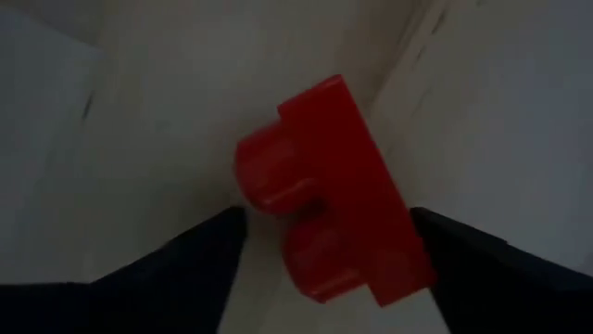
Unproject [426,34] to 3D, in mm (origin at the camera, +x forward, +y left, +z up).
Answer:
(101, -43, 45)

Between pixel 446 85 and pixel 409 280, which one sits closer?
pixel 409 280

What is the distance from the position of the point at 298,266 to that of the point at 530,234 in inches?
3.57

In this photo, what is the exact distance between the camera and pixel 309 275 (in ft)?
0.279

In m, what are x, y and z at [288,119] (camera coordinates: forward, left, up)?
(0.071, 0.002, 0.011)

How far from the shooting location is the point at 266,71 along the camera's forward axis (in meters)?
0.098

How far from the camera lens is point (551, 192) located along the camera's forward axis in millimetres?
112

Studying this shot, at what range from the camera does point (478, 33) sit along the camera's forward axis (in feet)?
0.338

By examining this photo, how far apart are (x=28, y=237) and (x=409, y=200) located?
0.412 ft

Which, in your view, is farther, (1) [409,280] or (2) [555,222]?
(2) [555,222]

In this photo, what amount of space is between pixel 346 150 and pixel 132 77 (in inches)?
2.81

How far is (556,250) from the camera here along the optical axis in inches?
4.49

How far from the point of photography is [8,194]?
9.3 centimetres

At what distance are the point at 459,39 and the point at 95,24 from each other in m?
0.117

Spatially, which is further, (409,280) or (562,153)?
(562,153)

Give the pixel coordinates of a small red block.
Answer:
(323, 194)

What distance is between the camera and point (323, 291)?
0.085 meters

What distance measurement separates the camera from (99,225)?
0.318 feet
